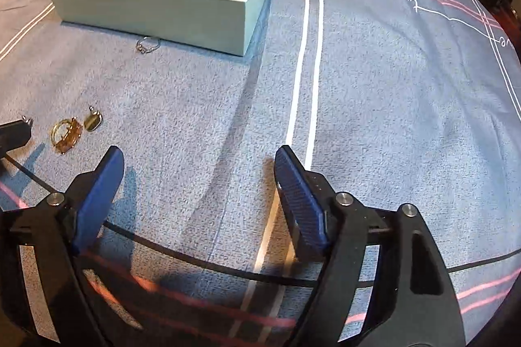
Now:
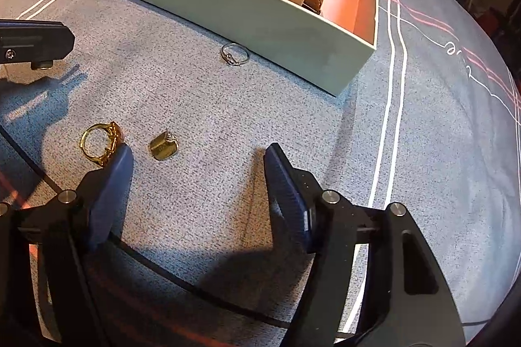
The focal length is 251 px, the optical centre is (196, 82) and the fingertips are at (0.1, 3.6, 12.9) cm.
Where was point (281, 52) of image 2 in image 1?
[184, 32]
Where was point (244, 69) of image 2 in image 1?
[154, 54]
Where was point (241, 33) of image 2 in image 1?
[149, 27]
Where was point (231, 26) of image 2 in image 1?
[141, 24]
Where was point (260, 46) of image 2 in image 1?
[166, 33]
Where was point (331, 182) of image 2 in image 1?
[237, 125]
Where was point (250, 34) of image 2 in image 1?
[154, 25]
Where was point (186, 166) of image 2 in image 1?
[109, 132]
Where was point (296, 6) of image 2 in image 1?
out of view
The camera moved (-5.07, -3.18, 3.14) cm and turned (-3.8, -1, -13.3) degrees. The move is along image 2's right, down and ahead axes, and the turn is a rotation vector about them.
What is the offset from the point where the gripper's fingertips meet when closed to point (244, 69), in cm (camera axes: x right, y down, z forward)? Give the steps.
Same point in image 1: (154, 54)
Lens distortion: small
Corrected for the turn = (154, 54) rotated by (3.8, 1, 13.3) degrees = (168, 29)
Shift in x = 168 - 244 = -76 px
Pixels from centre = 168 - 196 = -28 px
Depth = (focal length * move right - pixels from centre * move ahead) / shift = (251 * (-5.07) - (-28) * 3.14) / (-76) = (-1272.57 - (-87.92)) / (-76) = -1184.65 / (-76) = 15.6 cm
Right of the camera = (x - centre x) * depth / focal length = (244 - 196) * 15.6 / 251 = 3.0 cm
Down from the camera = (y - centre y) * depth / focal length = (69 - 82) * 15.6 / 251 = -0.8 cm
Offset = (right, down, depth) - fingertips = (3.0, -0.8, 15.6) - (0.1, 3.6, 12.9) = (2.9, -4.4, 2.7) cm
Would the fingertips close on that exact spot? no
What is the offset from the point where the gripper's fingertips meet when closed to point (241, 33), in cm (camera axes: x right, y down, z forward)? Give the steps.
Same point in image 1: (149, 27)
Lens distortion: small
Corrected for the turn = (149, 27) rotated by (3.8, 1, 13.3) degrees = (169, 1)
Shift in x = 169 - 241 = -72 px
Pixels from centre = 169 - 196 = -27 px
Depth = (focal length * move right - pixels from centre * move ahead) / shift = (251 * (-5.07) - (-27) * 3.14) / (-72) = (-1272.57 - (-84.78)) / (-72) = -1187.79 / (-72) = 16.5 cm
Right of the camera = (x - centre x) * depth / focal length = (241 - 196) * 16.5 / 251 = 3.0 cm
Down from the camera = (y - centre y) * depth / focal length = (33 - 82) * 16.5 / 251 = -3.2 cm
Offset = (right, down, depth) - fingertips = (3.0, -3.2, 16.5) - (0.1, 3.6, 12.9) = (2.9, -6.8, 3.6) cm
Would the fingertips close on that exact spot? no
